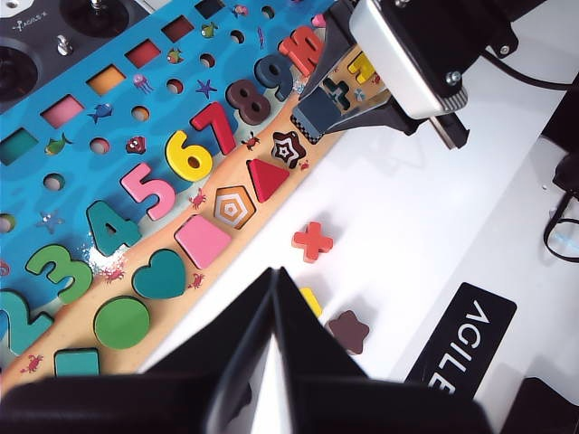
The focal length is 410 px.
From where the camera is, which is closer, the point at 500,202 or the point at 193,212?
the point at 193,212

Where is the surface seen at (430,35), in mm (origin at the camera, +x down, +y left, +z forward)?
(-92, -67, 208)

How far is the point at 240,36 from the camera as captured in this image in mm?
346

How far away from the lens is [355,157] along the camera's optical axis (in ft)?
1.209

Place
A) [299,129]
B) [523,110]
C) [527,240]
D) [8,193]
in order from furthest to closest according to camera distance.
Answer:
[523,110] → [527,240] → [299,129] → [8,193]

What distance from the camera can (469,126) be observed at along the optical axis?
1.367ft

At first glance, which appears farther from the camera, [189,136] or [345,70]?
[345,70]

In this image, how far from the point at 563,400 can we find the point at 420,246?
17.5 centimetres

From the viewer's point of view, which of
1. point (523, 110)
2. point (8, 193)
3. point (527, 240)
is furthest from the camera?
point (523, 110)

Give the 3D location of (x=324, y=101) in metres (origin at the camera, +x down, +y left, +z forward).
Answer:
(-0.091, -0.021, 0.321)

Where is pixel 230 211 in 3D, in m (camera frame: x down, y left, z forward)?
(-0.005, 0.051, 0.309)

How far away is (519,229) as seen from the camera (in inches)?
15.48

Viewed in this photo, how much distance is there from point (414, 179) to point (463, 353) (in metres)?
0.154

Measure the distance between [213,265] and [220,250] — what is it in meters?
0.011

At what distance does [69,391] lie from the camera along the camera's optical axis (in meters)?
0.051

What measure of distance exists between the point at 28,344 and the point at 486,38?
31.4 cm

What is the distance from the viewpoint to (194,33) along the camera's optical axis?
1.072 ft

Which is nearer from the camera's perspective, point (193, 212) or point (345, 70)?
point (193, 212)

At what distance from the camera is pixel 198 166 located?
0.302m

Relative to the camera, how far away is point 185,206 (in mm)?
295

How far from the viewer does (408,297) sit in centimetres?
33.6

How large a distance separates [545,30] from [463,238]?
329 mm

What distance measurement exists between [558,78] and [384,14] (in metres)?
0.388
